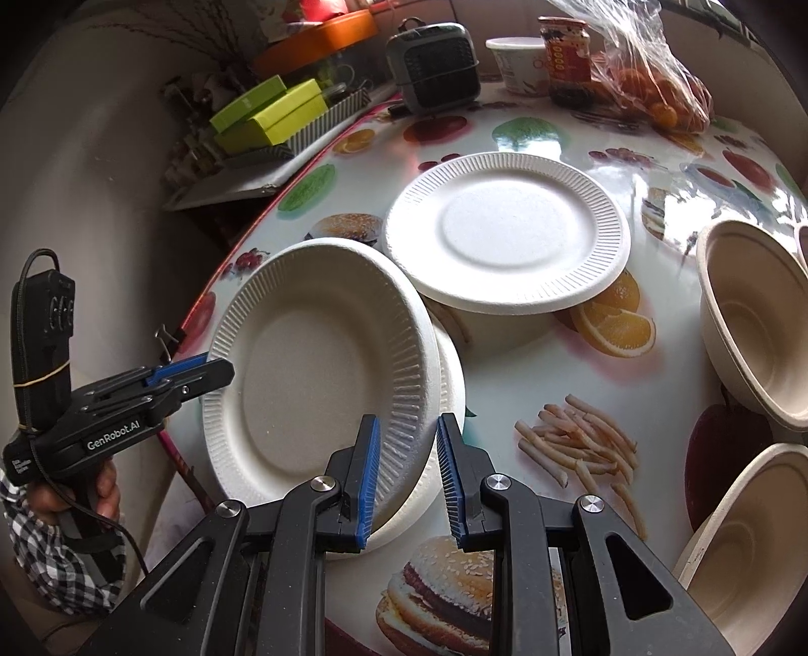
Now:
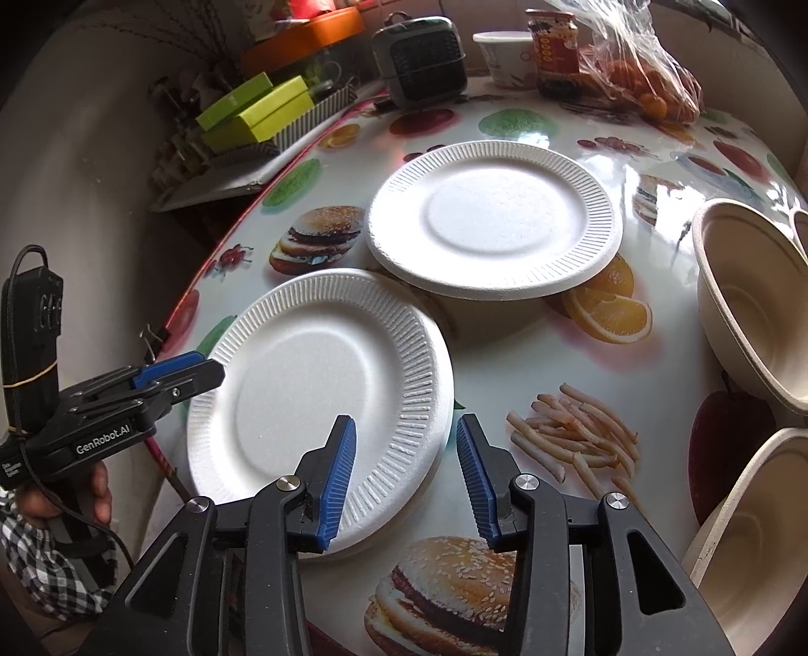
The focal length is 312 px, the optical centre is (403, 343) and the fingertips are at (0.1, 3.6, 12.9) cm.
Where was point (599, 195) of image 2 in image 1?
[609, 209]
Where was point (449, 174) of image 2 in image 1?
[463, 185]
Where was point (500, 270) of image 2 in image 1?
[512, 285]
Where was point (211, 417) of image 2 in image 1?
[222, 415]
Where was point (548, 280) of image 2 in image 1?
[557, 295]
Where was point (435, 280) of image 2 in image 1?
[450, 293]
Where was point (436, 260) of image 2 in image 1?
[451, 273]
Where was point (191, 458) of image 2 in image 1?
[212, 459]
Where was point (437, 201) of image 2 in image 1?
[451, 212]
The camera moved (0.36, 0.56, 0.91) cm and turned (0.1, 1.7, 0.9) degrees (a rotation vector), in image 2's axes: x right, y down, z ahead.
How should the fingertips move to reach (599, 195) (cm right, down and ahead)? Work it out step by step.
Match in image 1: (609, 209)
Lens distortion: too large to triangulate
Depth by eye ≈ 16.6 cm
Right of the camera ≈ 13.6 cm
Down from the camera ≈ -10.2 cm
Offset = (right, down, depth) - fingertips = (13.6, -10.2, 16.6) - (0.1, 3.6, 12.9) = (13.5, -13.8, 3.7) cm
Is that point where the fingertips would close? no
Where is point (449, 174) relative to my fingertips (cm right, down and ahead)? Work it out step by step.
Match in image 1: (463, 185)
Lens distortion: too large to triangulate
Depth by eye ≈ 22.4 cm
Right of the camera ≈ 3.7 cm
Down from the camera ≈ -13.7 cm
Offset = (right, down, depth) - fingertips = (3.7, -13.7, 22.4) - (0.1, 3.6, 12.9) = (3.6, -17.3, 9.5) cm
Is that point where the fingertips would close? no
